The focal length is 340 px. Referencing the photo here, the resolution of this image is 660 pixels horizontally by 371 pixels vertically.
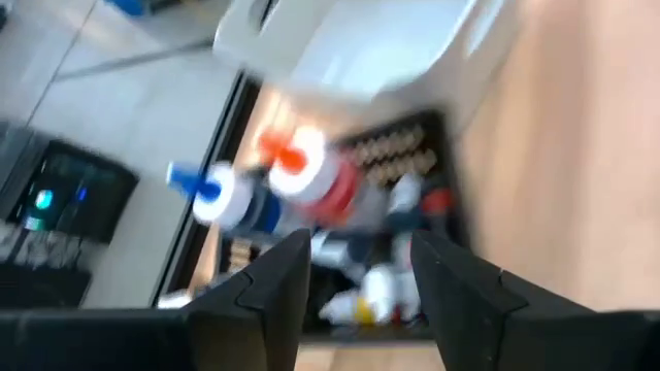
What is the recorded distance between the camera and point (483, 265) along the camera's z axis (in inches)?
3.02

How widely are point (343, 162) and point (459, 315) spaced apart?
0.091 meters

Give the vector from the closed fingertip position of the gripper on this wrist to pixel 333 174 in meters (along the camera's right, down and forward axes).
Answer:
(-0.010, -0.025, 0.037)

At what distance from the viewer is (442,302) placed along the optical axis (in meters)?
0.083

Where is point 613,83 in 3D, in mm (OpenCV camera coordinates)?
(155, -58, 183)

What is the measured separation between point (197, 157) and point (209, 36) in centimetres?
96.9

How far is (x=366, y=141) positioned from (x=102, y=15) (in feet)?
14.896

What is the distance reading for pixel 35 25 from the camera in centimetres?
463.7

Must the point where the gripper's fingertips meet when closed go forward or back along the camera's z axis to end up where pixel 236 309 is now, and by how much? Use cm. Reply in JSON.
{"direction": "back", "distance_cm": 5.1}

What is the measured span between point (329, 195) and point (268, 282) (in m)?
0.085

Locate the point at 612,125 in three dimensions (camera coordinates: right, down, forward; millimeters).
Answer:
(149, -34, 176)

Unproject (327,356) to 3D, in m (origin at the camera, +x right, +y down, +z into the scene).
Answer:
(-0.003, 0.105, 0.208)

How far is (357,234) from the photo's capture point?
17.8 centimetres

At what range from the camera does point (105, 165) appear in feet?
6.313

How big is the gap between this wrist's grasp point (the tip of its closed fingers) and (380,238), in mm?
81

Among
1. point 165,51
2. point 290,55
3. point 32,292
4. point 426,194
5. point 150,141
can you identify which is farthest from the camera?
point 165,51

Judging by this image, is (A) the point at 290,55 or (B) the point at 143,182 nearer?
(A) the point at 290,55

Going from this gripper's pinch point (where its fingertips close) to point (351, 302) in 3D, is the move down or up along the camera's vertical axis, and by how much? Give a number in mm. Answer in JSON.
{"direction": "down", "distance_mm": 46}

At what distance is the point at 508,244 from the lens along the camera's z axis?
0.180 m

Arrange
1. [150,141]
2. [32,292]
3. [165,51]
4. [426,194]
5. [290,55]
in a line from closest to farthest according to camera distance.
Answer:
[426,194] → [290,55] → [32,292] → [150,141] → [165,51]

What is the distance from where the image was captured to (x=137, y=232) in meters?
1.854

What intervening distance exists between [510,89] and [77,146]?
2.234m

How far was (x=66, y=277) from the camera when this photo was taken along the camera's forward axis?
6.231ft

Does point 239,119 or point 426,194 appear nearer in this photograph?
point 426,194

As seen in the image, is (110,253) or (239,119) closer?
(239,119)

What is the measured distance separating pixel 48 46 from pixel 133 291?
401.8 centimetres

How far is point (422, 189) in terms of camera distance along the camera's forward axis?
0.187 m
